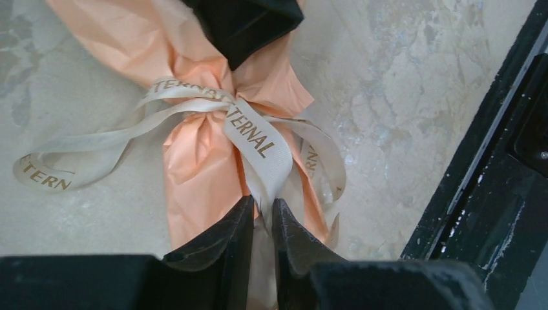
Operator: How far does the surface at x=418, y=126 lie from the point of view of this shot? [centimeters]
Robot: 30.0 cm
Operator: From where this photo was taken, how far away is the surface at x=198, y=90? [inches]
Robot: 7.4 in
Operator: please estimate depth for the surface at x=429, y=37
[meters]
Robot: 0.304 m
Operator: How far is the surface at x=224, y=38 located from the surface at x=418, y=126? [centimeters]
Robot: 22.5 cm
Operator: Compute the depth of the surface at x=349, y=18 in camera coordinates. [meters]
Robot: 0.286 m
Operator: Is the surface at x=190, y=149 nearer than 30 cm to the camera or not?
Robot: Yes
